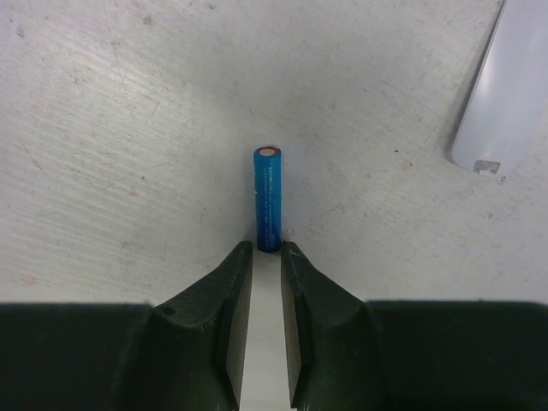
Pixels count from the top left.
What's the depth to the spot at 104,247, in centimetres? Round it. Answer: 15 cm
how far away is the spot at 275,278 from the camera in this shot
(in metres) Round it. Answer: 0.16 m
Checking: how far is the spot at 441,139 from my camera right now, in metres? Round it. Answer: 0.13 m
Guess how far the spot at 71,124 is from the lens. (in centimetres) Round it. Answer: 12 cm
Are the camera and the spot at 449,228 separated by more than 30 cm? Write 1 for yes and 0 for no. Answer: 0
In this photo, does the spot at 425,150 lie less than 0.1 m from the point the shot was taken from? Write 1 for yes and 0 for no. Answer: 0
